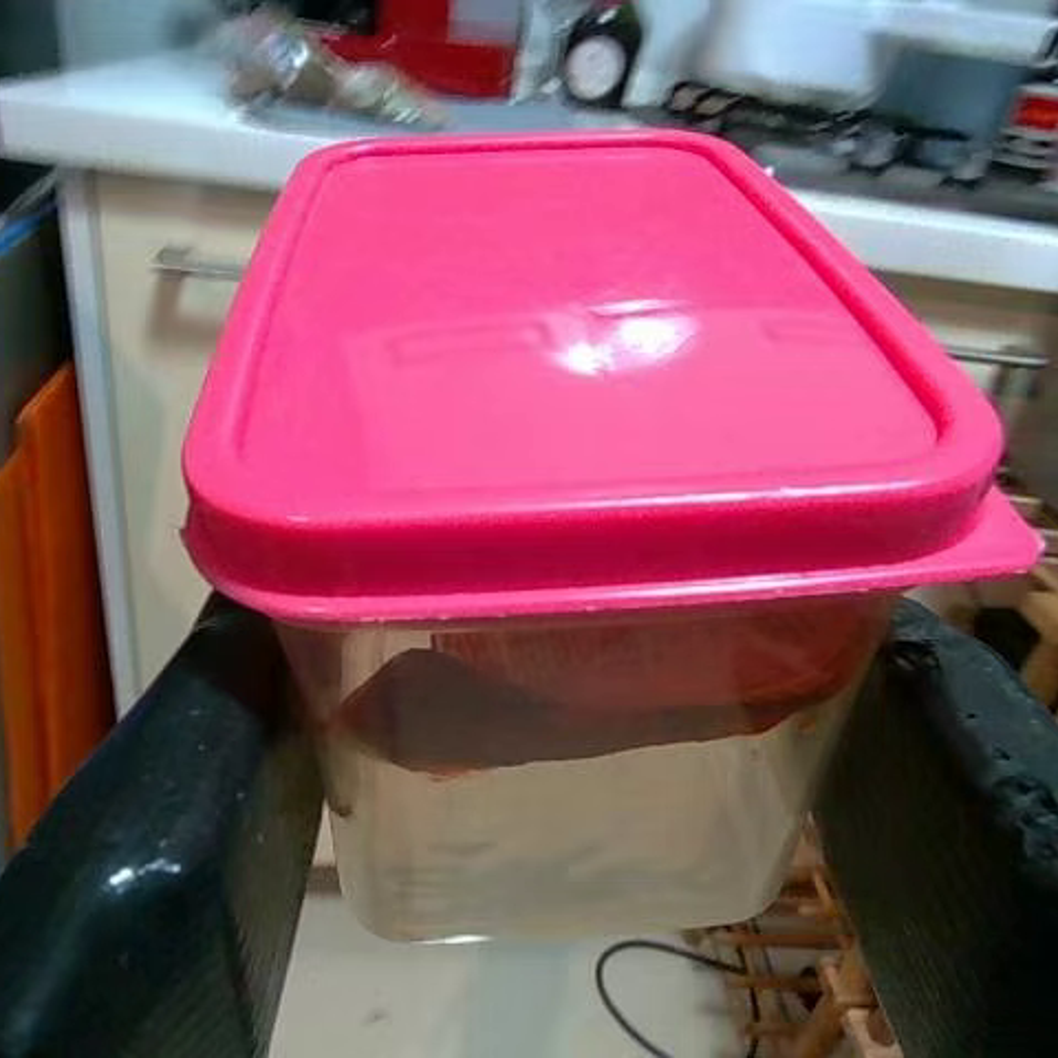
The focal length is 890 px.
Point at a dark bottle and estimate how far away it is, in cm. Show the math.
Pixel: (609, 34)
Edge pixels: (567, 40), (634, 62)
Size in pixels = √((634 − 567)² + (62 − 40)²) = 71 px
Actual size ≈ 7.2 cm
Depth = focal length × actual size ÷ size in pixels = 890 × 7.2 ÷ 71 = 90.3 cm
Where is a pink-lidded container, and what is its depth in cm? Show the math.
Pixel: (578, 463)
Edge pixels: (188, 546), (1014, 517)
Size in pixels = √((1014 − 188)² + (546 − 517)²) = 827 px
Actual size ≈ 6.1 cm
Depth = focal length × actual size ÷ size in pixels = 890 × 6.1 ÷ 827 = 6.6 cm
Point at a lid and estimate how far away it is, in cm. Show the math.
Pixel: (534, 373)
Edge pixels: (204, 388), (946, 357)
Size in pixels = √((946 − 204)² + (388 − 357)²) = 743 px
Actual size ≈ 6.1 cm
Depth = focal length × actual size ÷ size in pixels = 890 × 6.1 ÷ 743 = 7.3 cm
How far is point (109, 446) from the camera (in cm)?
61.0
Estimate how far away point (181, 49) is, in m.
0.98
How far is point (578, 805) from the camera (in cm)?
8.8
